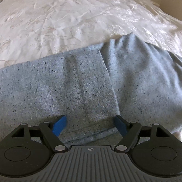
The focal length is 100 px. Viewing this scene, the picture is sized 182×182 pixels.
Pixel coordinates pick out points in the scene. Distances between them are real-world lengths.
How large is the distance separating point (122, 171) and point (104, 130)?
0.092 m

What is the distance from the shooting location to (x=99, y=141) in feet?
0.423

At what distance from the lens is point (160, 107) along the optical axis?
0.151 metres

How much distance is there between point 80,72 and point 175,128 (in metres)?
0.196

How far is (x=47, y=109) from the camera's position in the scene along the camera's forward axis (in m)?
0.139

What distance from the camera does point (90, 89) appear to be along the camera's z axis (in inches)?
5.92

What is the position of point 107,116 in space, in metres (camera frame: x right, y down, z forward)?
(0.023, 0.034, 0.138)

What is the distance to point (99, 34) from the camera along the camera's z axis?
0.761 feet

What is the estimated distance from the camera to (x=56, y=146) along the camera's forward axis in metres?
0.060

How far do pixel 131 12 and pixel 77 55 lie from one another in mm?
384

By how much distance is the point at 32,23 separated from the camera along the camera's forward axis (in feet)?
0.799

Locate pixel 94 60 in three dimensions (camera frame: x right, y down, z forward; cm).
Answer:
(0.6, -5.1, 16.8)

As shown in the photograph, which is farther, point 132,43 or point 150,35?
point 150,35

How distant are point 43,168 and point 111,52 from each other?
0.656 ft

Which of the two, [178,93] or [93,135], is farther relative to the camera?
[178,93]

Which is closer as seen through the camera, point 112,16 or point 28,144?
point 28,144

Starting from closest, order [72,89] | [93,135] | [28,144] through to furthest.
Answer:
[28,144] → [93,135] → [72,89]

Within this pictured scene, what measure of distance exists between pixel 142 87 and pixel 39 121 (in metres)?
0.174

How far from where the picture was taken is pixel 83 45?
0.210m

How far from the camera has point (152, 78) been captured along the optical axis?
0.175 m

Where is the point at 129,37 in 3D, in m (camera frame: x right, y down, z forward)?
(0.092, -0.131, 0.218)

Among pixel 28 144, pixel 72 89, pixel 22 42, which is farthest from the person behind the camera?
pixel 22 42

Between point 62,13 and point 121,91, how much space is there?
0.323m
